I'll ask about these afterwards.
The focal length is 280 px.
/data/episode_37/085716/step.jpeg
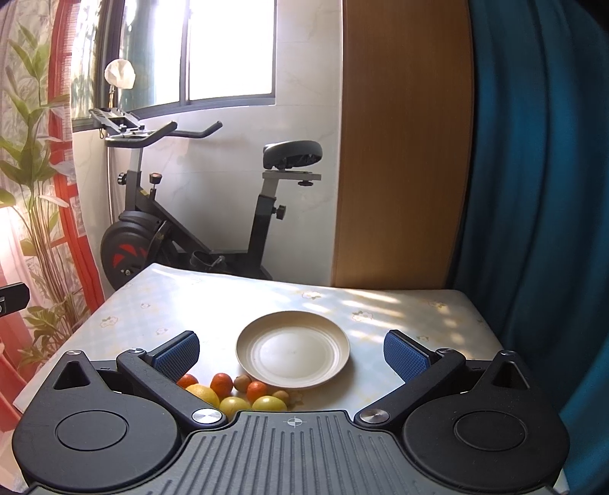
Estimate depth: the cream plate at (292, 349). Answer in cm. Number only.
50.4

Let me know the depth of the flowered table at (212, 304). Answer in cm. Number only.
63.3

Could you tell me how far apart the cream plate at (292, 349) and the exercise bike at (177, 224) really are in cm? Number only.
81.3

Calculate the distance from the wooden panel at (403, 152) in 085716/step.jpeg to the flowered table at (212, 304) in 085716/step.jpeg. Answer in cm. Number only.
55.8

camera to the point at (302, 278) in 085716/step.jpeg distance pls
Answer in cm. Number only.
143.9

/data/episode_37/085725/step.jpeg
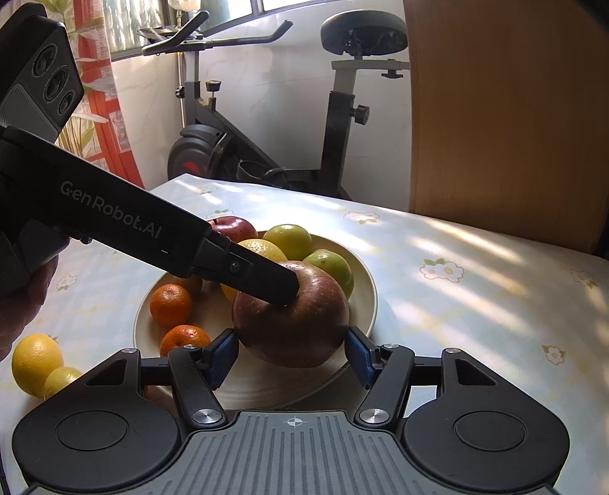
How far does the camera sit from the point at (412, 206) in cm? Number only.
38.6

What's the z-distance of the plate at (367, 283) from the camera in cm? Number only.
21.3

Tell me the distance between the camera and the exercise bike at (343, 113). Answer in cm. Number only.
64.7

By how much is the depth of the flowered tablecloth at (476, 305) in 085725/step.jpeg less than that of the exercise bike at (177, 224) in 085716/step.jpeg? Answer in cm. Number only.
88.1

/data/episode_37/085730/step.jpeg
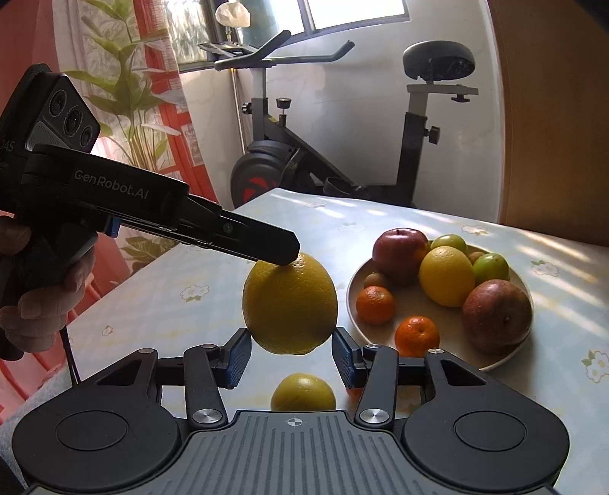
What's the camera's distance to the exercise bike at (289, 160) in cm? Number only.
97.0

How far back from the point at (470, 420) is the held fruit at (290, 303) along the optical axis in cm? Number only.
7.9

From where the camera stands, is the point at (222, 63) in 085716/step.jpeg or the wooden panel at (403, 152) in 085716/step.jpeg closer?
wooden panel at (403, 152) in 085716/step.jpeg

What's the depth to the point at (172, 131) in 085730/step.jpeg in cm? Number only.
76.4

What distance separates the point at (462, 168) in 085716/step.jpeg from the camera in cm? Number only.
56.4

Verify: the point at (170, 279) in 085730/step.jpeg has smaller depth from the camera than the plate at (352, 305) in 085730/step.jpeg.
No.

